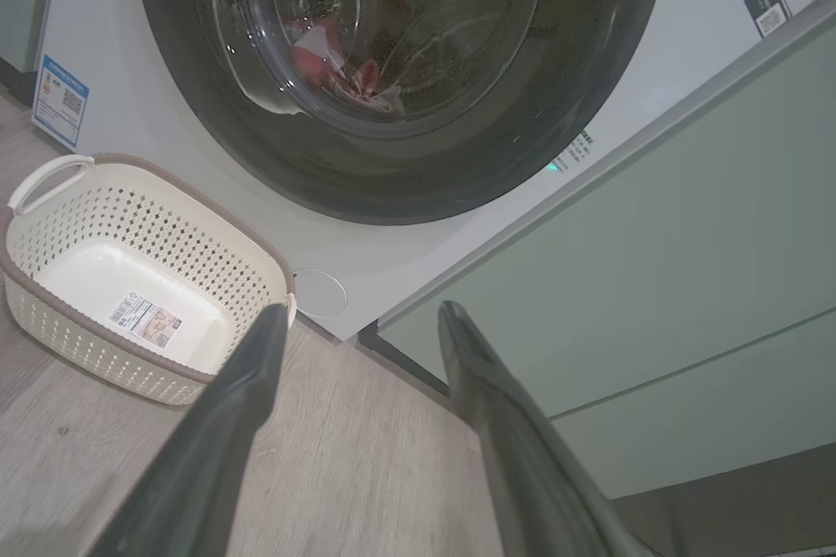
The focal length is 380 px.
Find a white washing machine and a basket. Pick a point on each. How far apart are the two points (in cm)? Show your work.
White washing machine: pixel (386, 124), depth ≈ 48.8 cm
Basket: pixel (145, 279), depth ≈ 57.6 cm
Difference across the image ≈ 41.4 cm
Depth difference = 57.6 - 48.8 = 8.8 cm
Distance = √(difference across the image² + depth difference²) = √(41.4² + 8.8²) = 42.3 cm
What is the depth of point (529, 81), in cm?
38.8
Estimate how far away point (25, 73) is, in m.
0.520
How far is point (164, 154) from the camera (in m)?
0.547
